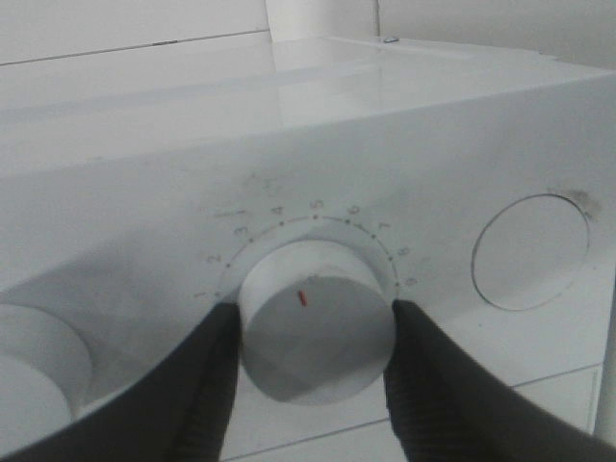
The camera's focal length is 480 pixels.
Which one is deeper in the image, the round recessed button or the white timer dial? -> The round recessed button.
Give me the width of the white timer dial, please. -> About 3.4 cm.
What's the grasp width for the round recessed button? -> About 3.6 cm.
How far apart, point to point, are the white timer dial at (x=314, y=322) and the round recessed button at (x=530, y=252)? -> About 6.7 cm.
